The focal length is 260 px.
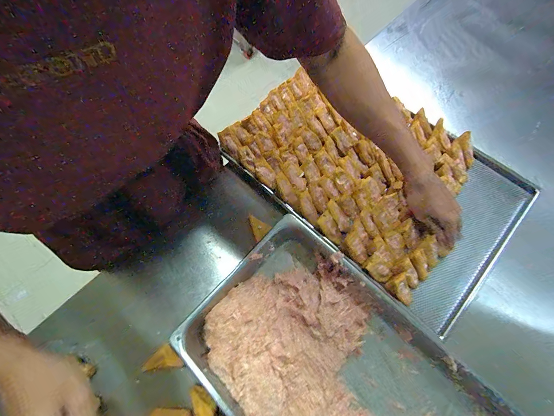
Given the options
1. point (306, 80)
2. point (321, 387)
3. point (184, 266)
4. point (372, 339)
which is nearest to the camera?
point (321, 387)

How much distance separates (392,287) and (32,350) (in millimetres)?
541

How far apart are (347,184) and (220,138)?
312mm

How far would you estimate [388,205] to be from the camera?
56.5cm

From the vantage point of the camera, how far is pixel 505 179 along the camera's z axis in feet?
1.950

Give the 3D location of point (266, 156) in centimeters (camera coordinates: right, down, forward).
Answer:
(-2.4, -11.7, 58.8)

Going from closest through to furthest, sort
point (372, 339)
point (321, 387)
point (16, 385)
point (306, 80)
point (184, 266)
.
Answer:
point (16, 385)
point (321, 387)
point (372, 339)
point (184, 266)
point (306, 80)

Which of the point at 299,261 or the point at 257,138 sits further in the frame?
the point at 257,138

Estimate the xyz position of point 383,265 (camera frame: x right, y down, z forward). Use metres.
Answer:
(0.206, 0.112, 0.502)

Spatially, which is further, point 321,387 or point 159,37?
point 321,387

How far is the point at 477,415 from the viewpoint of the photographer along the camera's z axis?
1.432 feet

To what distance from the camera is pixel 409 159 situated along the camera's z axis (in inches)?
16.33

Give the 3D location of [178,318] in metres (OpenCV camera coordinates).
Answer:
(-0.207, 0.234, 0.539)

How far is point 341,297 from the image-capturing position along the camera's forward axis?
0.494 m

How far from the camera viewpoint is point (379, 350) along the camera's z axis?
489mm

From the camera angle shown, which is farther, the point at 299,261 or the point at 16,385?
the point at 299,261

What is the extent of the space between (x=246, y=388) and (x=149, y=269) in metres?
0.314

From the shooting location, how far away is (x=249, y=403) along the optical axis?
430 millimetres

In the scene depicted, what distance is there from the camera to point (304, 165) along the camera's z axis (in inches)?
23.41

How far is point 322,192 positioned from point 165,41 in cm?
38.8

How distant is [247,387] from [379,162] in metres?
0.530

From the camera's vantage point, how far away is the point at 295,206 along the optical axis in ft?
1.847

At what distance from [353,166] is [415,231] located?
0.623 feet
